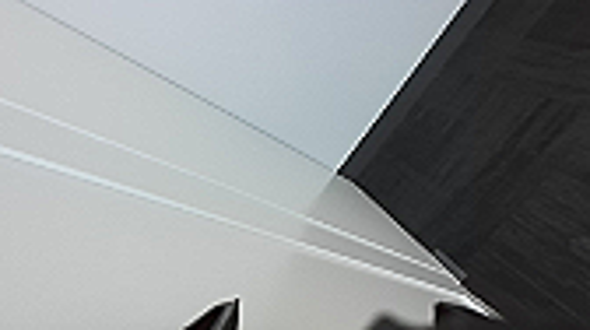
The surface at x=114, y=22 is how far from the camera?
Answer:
74.2 centimeters
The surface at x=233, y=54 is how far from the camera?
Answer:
85.6 centimeters
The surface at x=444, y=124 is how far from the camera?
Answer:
103.4 centimeters
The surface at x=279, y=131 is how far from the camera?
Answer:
103.5 centimeters
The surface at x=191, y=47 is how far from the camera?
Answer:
81.2 centimeters
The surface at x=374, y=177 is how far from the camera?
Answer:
116.2 centimeters
